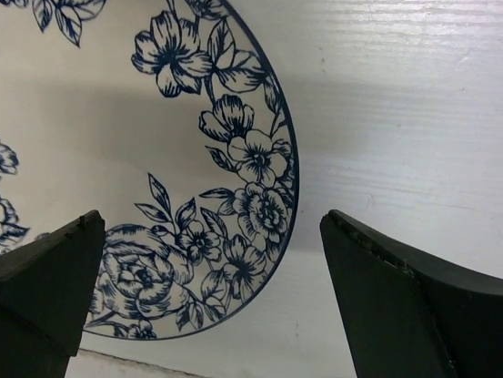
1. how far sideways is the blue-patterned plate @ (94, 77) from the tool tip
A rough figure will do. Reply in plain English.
I'd say 5 cm left.
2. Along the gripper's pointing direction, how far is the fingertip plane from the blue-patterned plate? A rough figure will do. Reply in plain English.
6 cm in the pointing direction.
